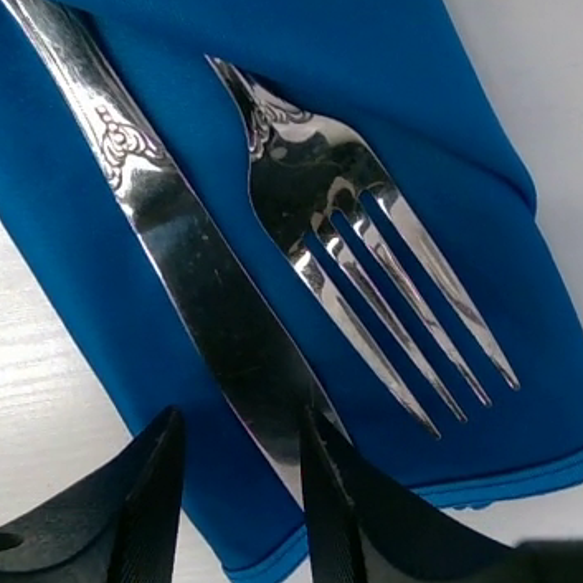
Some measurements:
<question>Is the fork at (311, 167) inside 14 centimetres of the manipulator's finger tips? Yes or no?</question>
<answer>Yes.</answer>
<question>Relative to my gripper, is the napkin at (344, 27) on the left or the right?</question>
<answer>Right.</answer>
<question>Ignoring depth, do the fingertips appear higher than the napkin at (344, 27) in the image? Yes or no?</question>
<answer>No.</answer>
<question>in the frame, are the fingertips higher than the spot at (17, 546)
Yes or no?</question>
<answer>Yes.</answer>
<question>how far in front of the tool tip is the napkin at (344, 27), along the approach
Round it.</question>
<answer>~4 centimetres.</answer>
